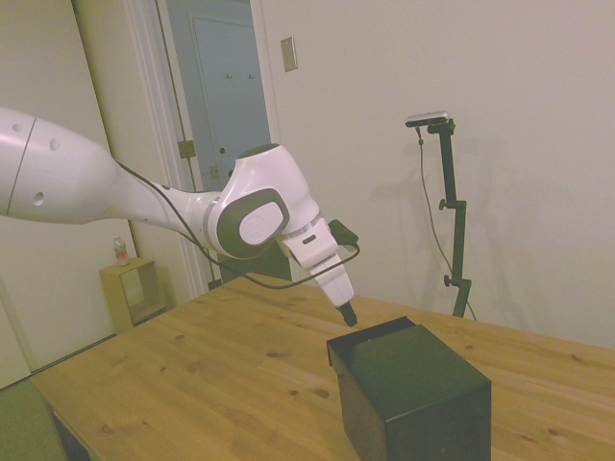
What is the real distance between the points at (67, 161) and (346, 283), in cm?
38.0
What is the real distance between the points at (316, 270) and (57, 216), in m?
0.327
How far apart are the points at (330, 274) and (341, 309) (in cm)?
11.7
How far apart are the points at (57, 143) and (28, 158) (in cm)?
3.1
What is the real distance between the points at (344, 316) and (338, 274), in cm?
13.0
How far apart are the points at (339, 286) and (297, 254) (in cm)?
7.9
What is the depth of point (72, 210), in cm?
39.8
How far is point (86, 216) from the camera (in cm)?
41.9
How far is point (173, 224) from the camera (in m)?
0.574
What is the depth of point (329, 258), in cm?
55.9
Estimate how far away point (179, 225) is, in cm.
58.1
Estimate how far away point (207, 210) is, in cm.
53.6
